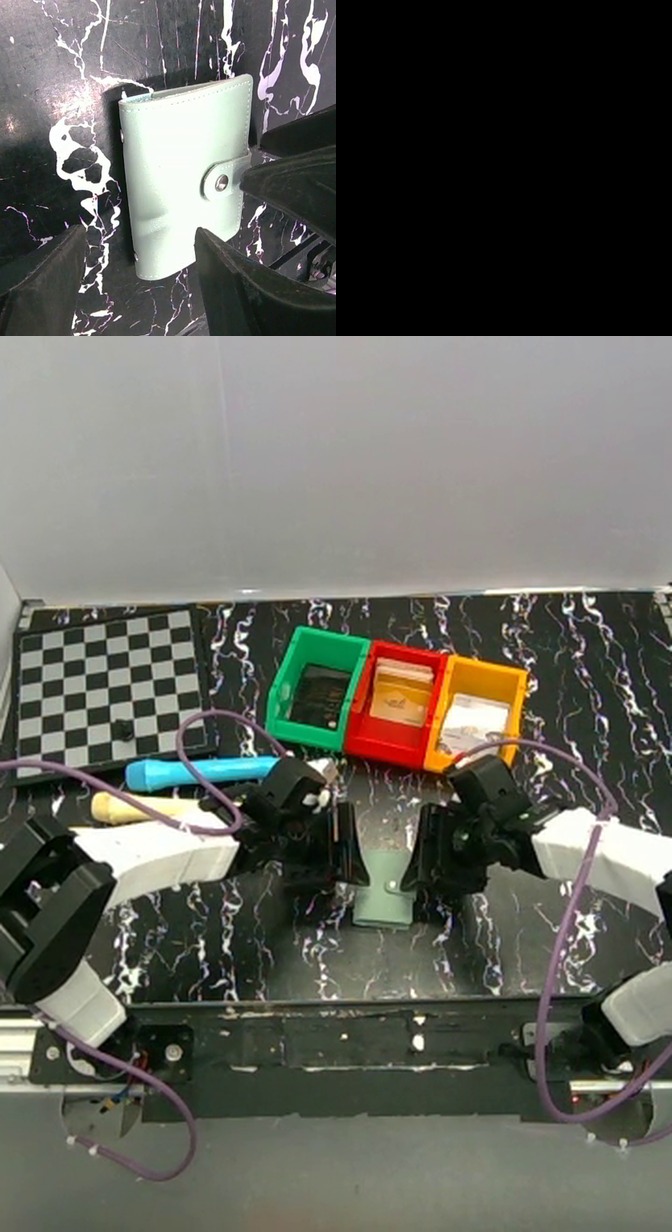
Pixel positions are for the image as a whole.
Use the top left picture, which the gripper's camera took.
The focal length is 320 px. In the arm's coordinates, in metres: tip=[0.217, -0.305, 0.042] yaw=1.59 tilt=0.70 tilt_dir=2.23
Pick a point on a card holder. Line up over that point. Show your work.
Card holder: at (183, 172)
Where the gripper would land: (111, 210)
Gap right in the image ≈ 0.031 m
Gap up in the image ≈ 0.022 m
Image right, in the arm's axes = (cos(yaw), sin(yaw)) = (cos(1.59), sin(1.59)) = (-0.019, 1.000)
Image up, in the arm's axes = (-sin(yaw), cos(yaw)) = (-1.000, -0.019)
Move = gap right * image right + gap up * image up = 0.031 * (-0.019, 1.000) + 0.022 * (-1.000, -0.019) = (-0.023, 0.031) m
New position = tip + move = (0.217, -0.305) + (-0.023, 0.031) = (0.194, -0.274) m
Distance to move = sqrt((-0.023)^2 + 0.031^2) = 0.039 m
Lined up to begin with (within 0.02 m)? 0.039 >= 0.02, so no
